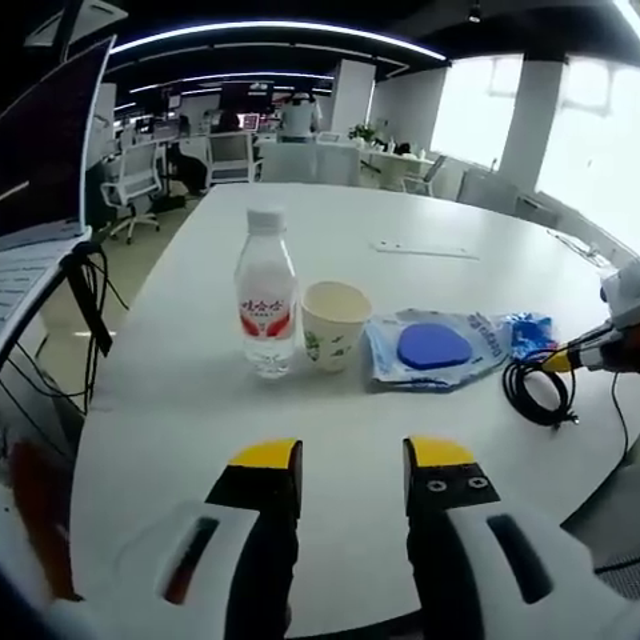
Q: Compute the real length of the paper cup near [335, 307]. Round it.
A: 4 inches.
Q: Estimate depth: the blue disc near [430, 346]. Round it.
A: 14 inches.
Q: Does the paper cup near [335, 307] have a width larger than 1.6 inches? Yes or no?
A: Yes.
